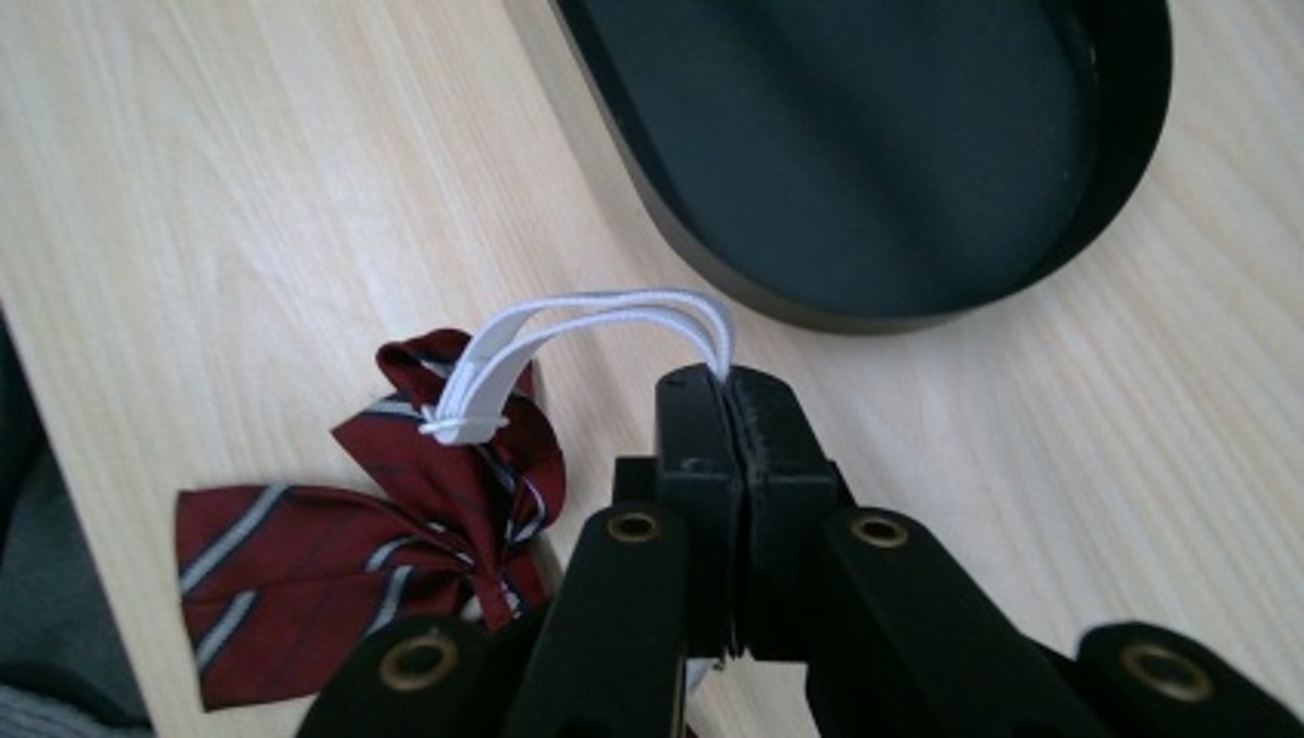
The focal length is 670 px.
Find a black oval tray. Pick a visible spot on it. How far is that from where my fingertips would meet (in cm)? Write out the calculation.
Where the fingertips would meet: pixel (703, 407), depth ~ 11.2 cm
Black oval tray: pixel (878, 139), depth ~ 20.9 cm
Ahead = object depth - fingertip depth = 20.9 - 11.2 = 9.7 cm
Right of the fingertips ~ 6.2 cm
Down from the fingertips ~ -7.8 cm
Straight-line distance = sqrt(ahead**2 + right**2 + down**2) = sqrt(9.7**2 + 6.2**2 + (-7.8)**2) = 13.9 cm
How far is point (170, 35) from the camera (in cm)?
22.0
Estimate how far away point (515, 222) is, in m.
0.210
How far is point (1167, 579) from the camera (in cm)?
19.5
